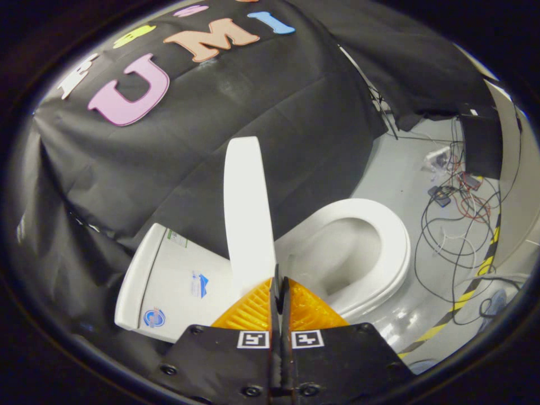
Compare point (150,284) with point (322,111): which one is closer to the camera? point (150,284)
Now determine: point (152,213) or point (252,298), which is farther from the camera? point (152,213)
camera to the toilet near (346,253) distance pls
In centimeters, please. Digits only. 42.6
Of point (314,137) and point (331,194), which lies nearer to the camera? point (314,137)
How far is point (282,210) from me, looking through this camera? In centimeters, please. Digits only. 79.1
